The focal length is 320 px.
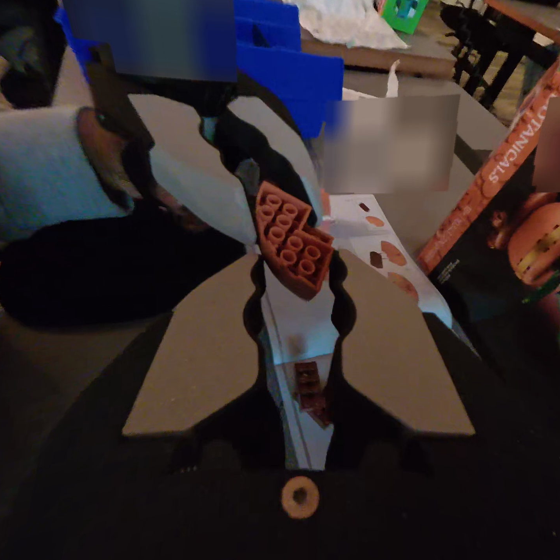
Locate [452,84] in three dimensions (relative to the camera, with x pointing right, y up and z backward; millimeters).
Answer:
(397, 446, -692)

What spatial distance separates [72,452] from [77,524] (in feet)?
0.044

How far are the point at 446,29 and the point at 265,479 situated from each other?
4.820 m

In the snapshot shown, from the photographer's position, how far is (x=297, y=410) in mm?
230

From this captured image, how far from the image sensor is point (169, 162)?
0.130 metres

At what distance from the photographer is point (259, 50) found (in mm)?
335

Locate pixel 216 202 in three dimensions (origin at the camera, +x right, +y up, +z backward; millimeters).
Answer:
(-24, 31, -127)

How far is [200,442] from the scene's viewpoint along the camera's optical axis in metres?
0.064

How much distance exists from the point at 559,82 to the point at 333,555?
28.1cm

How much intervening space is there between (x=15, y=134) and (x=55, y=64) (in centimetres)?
72.9

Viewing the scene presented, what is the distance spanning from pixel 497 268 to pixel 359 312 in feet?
0.735

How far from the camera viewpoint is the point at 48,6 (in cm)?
67.3

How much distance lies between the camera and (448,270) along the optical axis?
0.983 ft

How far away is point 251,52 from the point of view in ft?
1.098

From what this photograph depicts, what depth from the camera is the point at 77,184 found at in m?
0.241

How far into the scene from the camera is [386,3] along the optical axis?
0.684 metres

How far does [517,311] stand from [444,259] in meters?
0.084

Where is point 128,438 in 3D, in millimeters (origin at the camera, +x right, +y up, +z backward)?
(-29, -31, -64)
